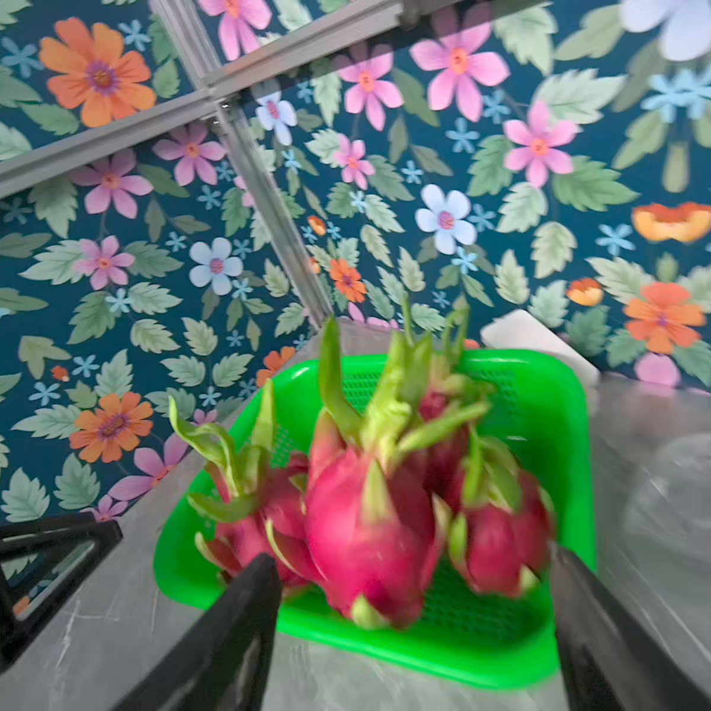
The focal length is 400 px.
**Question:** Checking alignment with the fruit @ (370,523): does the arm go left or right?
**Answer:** left

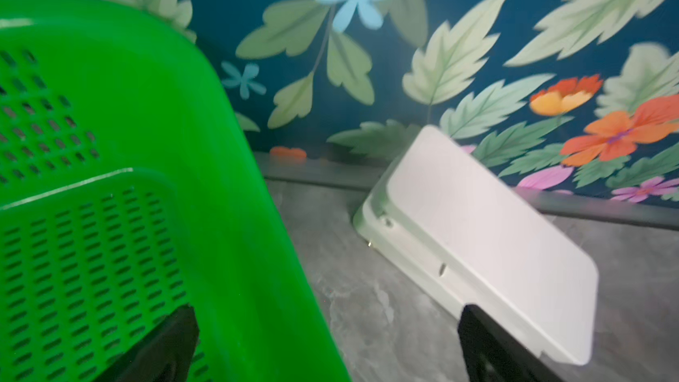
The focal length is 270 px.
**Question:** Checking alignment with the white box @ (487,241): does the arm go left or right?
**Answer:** right

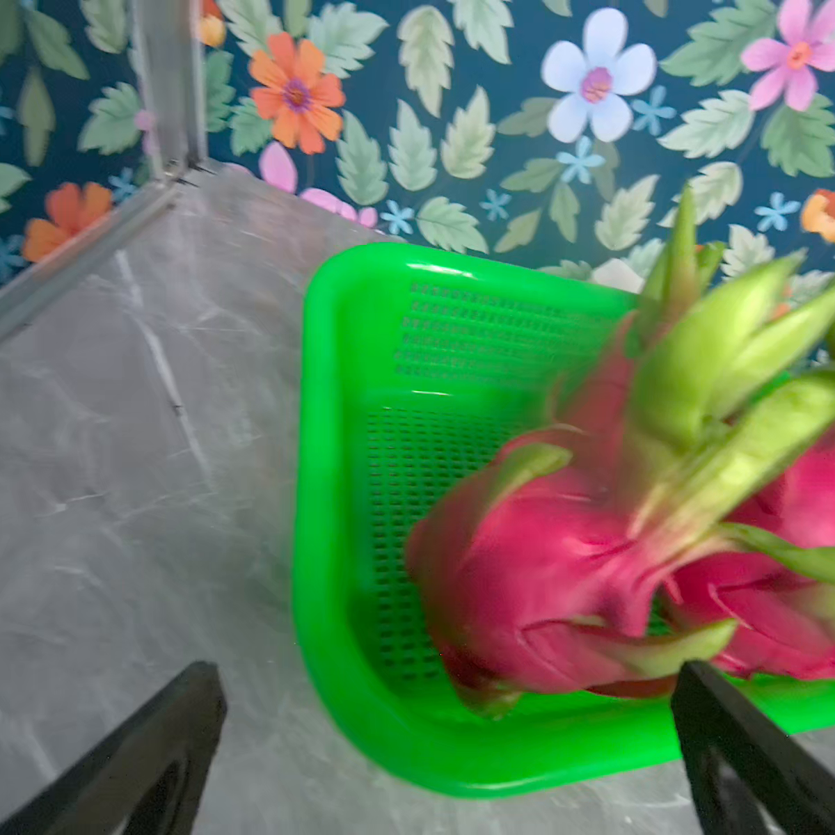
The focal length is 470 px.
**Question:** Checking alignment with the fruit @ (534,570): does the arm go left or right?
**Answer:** right

